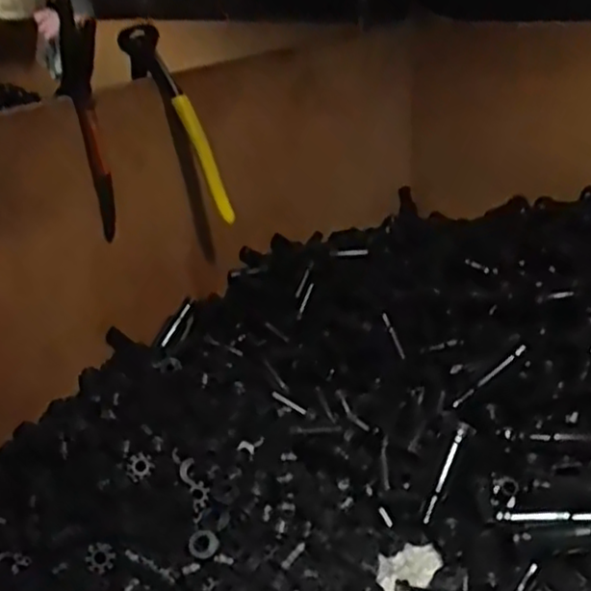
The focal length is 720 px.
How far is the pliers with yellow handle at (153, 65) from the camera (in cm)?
56.6
